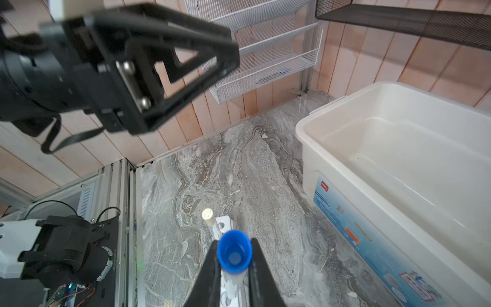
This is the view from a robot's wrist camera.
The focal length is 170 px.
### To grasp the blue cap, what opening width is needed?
The physical width of the blue cap comes out to 1.5 cm.

